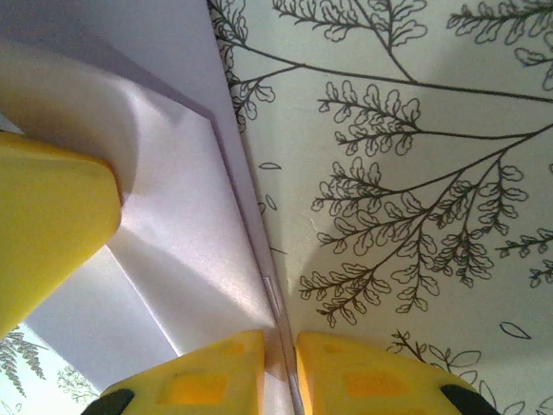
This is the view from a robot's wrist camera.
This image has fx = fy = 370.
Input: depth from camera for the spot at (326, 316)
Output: Looks like 3 inches.
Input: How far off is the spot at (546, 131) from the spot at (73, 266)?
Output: approx 4 inches
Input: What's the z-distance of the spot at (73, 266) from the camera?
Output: It's roughly 3 inches from the lens.
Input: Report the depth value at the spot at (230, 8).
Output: It's 3 inches away.
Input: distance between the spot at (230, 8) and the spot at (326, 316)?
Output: Roughly 3 inches.
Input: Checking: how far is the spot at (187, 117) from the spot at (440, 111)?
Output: Roughly 2 inches.
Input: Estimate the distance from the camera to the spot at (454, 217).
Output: The depth is 3 inches.
